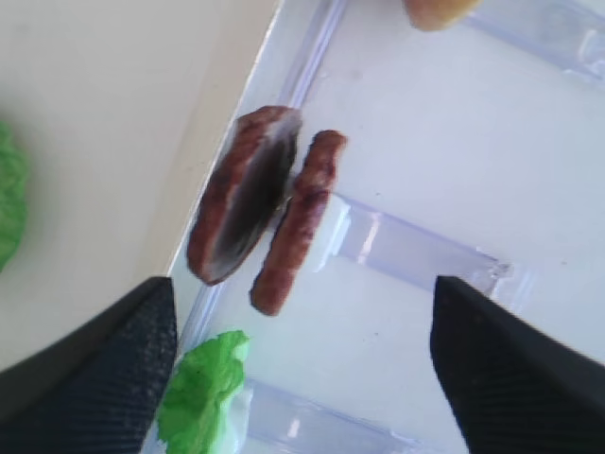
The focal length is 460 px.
Report the horizontal and vertical correction that brings the gripper in line with the green lettuce leaf at pixel <204, 385>. Tell me briefly.
Just 57 mm left and 122 mm down.
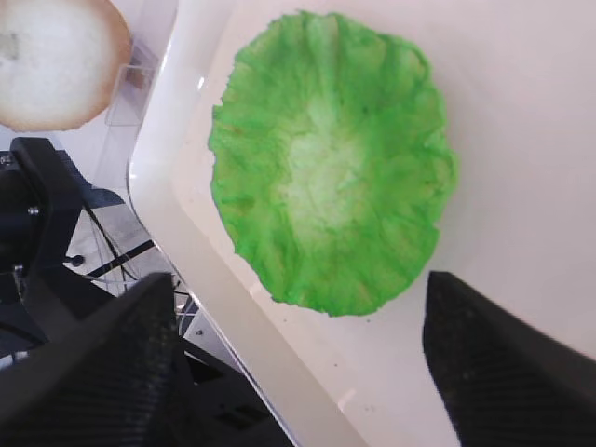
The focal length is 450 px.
Report the horizontal and vertical correction that brings the gripper in line with the green lettuce leaf at pixel <336, 172>. Tell me briefly.
Just 16 mm right and 13 mm up.
